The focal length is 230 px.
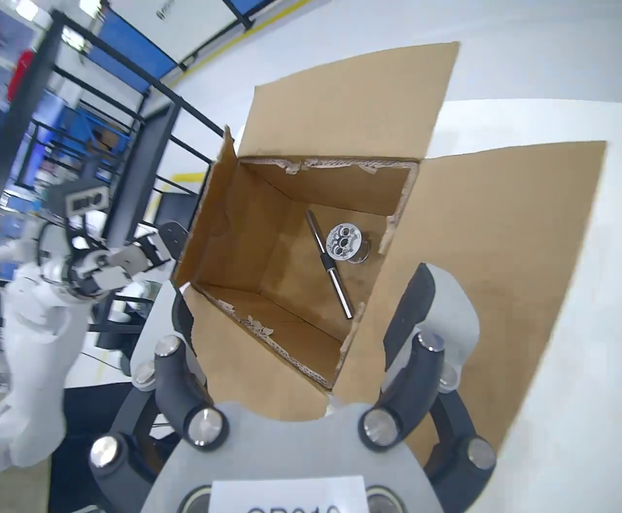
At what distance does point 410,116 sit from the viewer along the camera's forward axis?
0.226 metres

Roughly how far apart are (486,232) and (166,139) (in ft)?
2.837

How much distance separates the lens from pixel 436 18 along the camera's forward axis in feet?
3.860

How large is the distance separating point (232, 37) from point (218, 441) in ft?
11.440

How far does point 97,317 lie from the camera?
2.096 ft

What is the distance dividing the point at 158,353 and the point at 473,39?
1609 mm

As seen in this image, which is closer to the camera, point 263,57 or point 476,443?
point 476,443

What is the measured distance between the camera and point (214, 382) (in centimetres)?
28.6

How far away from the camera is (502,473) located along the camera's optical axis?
0.762ft

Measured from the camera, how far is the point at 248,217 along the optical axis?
17.39 inches

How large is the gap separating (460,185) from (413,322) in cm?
14.7

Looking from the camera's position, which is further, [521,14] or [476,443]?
[521,14]

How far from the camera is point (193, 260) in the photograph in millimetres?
378

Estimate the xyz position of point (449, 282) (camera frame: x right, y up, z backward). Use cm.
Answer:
(5.2, -1.5, -8.8)

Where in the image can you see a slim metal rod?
[330,265]

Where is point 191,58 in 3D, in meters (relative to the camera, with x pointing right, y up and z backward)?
(-1.517, 2.366, -2.872)

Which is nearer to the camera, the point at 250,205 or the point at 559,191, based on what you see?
the point at 559,191

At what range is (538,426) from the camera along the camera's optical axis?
0.748 feet
